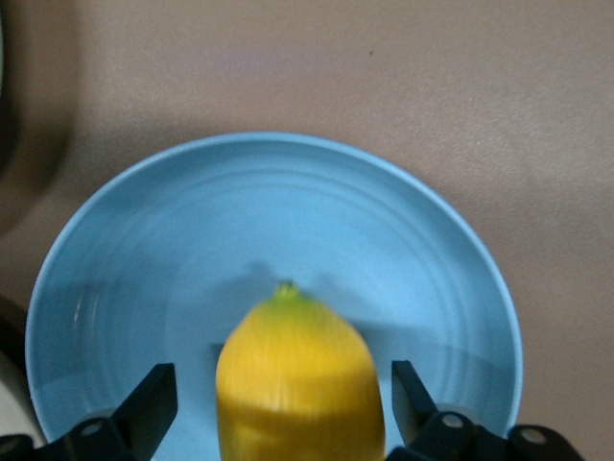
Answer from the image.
> How far from the camera would you say the blue plate at column 288, row 211 is (centimeters)?
14.4 cm
> What's the distance from my viewpoint to the point at column 307, row 192 (centimeters)?
14.1 cm
> Determine whether the yellow lemon is located at a distance greater than 6 cm from the camera. Yes or no?
yes
> How far is the point at column 209, row 138 from me, looking through this camera (centimeters)?
12.8 cm
